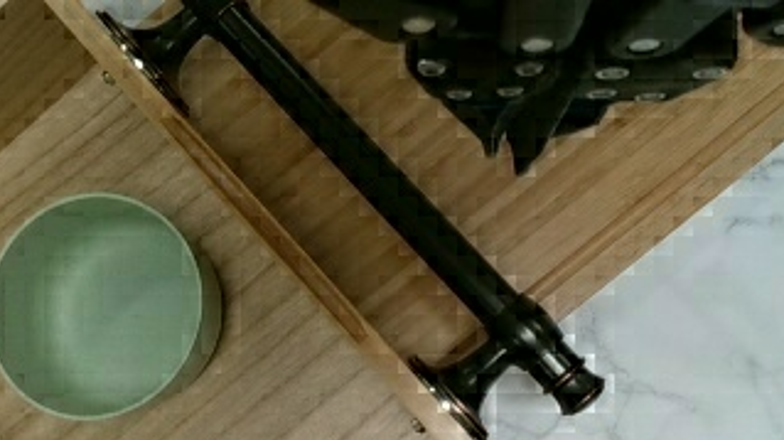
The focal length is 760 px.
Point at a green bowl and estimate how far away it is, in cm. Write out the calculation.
Location: (101, 303)
Edge pixels: (55, 202), (143, 405)
Size in pixels = √((143 − 55)² + (405 − 202)²) = 221 px
True size ≈ 11.7 cm
Distance from the camera = focal length × true size / size in pixels = 760 × 11.7 / 221 = 40.2 cm
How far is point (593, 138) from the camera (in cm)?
42.8
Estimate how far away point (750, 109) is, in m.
0.421
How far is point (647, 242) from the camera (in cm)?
42.0
